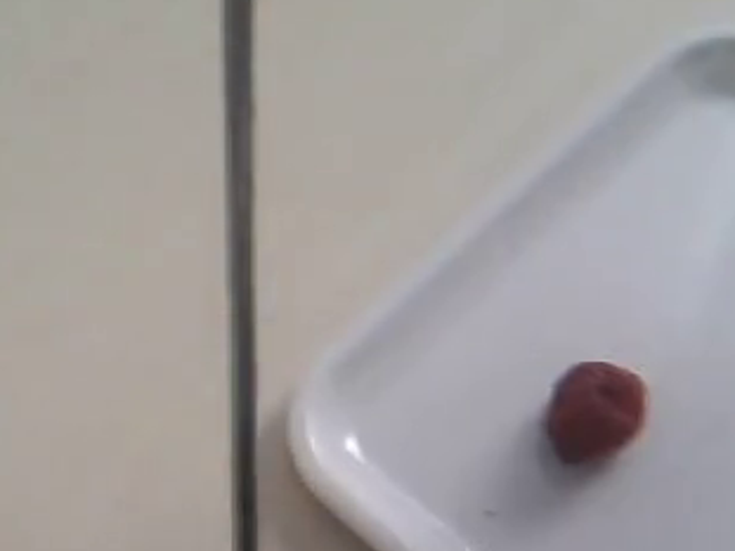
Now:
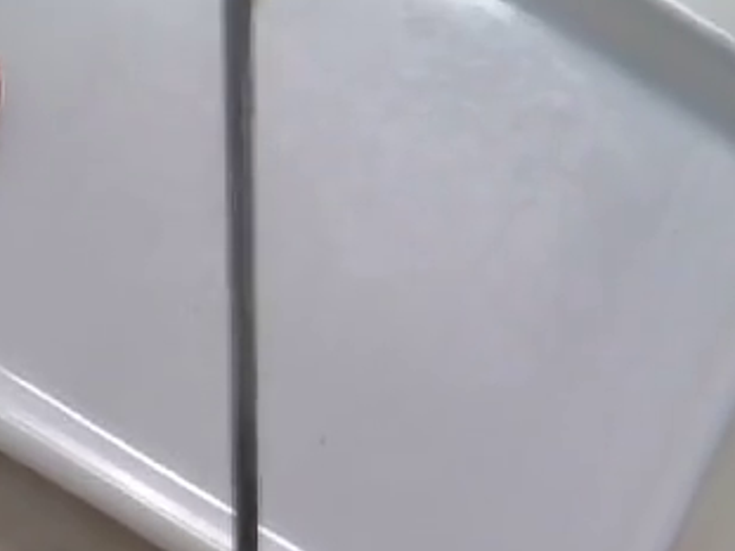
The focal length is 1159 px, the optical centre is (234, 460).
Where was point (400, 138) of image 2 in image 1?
out of view
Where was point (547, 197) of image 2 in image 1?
out of view
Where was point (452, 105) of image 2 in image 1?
out of view
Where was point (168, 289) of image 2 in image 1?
out of view
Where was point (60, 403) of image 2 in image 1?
out of view
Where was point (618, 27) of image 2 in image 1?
out of view
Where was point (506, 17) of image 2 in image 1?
out of view
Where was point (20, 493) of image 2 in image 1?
out of view
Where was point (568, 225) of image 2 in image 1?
out of view
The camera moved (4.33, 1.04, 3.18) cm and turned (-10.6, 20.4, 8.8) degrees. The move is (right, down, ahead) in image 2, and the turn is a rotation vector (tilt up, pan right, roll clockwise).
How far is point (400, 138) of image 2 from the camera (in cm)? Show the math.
In image 1: out of view, so can't triangulate
Estimated depth: about 29.4 cm
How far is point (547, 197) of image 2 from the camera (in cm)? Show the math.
In image 1: out of view, so can't triangulate
Estimated depth: about 29.6 cm
